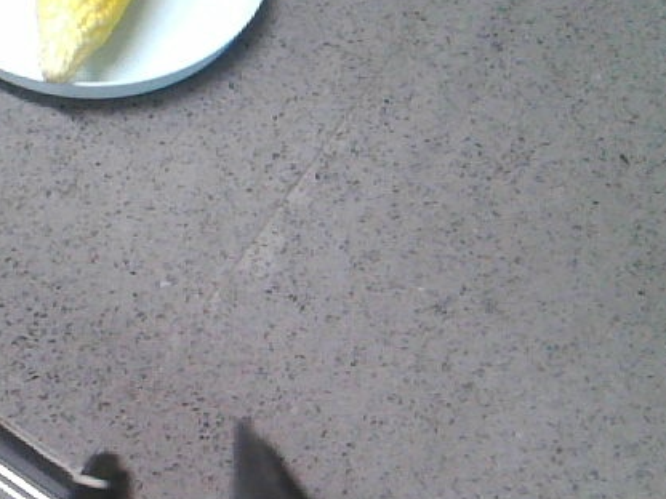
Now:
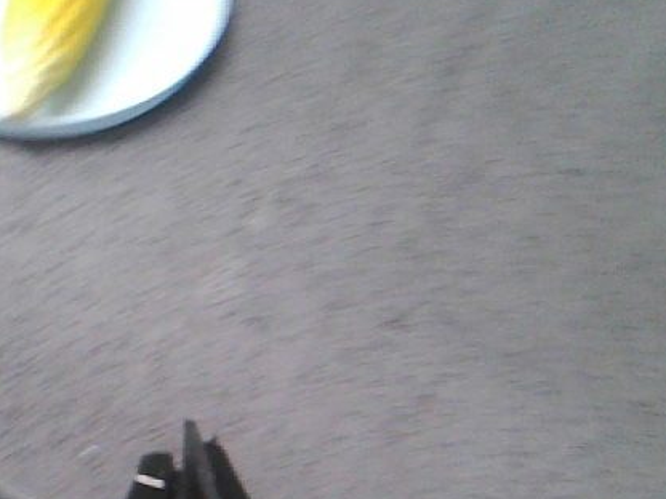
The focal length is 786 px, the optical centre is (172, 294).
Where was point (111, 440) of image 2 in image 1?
[147, 413]
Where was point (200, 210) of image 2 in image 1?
[243, 181]
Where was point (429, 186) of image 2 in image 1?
[477, 167]
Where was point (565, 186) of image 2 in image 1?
[616, 173]
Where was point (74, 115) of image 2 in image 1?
[115, 78]
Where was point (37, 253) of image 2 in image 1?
[76, 218]
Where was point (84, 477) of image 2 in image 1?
[119, 448]
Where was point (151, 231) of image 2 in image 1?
[192, 201]
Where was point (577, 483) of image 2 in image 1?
[614, 478]
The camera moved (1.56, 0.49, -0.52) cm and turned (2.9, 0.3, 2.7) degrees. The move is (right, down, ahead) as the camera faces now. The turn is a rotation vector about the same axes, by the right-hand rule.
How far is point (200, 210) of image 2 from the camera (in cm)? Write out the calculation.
Match in image 1: (243, 181)
Lens distortion: small
Without the rotation = (243, 181) rotated by (-2.9, -0.3, -2.7) degrees = (234, 218)
Parallax in x = 234 - 200 = 34 px
Pixels from centre = 234 - 172 = 62 px
Depth = (focal length * move right - pixels from centre * move ahead) / parallax = (786 * 1.56 - 62 * (-0.52)) / 34 = (1226.16 - (-32.24)) / 34 = 1258.4 / 34 = 37.0 cm
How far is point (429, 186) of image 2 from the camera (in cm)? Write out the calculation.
Match in image 1: (477, 167)
Lens distortion: small
Without the rotation = (477, 167) rotated by (-2.9, -0.3, -2.7) degrees = (465, 194)
Parallax in x = 465 - 429 = 36 px
Pixels from centre = 465 - 172 = 293 px
Depth = (focal length * move right - pixels from centre * move ahead) / parallax = (786 * 1.56 - 293 * (-0.52)) / 36 = (1226.16 - (-152.36)) / 36 = 1378.52 / 36 = 38.3 cm
